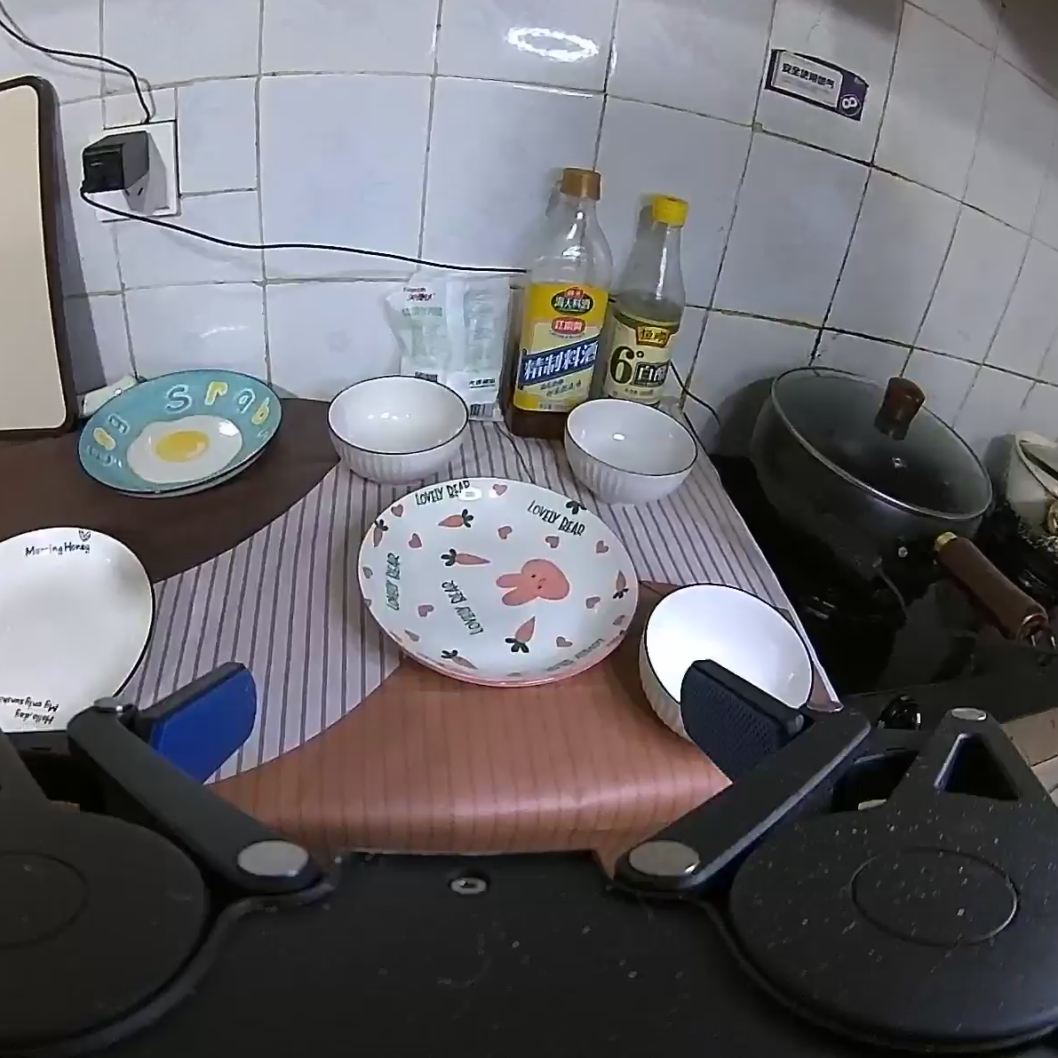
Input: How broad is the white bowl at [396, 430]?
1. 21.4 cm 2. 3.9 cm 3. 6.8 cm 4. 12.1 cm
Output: 4
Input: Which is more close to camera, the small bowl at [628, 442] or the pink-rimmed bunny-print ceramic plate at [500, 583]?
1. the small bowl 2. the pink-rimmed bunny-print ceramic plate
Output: 2
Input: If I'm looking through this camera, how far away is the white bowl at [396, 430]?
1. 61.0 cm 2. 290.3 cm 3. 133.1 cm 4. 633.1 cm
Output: 1
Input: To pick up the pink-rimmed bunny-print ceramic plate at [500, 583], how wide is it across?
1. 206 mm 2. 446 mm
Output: 1
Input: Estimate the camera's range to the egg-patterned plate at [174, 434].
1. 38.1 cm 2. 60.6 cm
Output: 2
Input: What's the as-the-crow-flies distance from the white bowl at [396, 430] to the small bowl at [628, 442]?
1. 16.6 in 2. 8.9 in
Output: 2
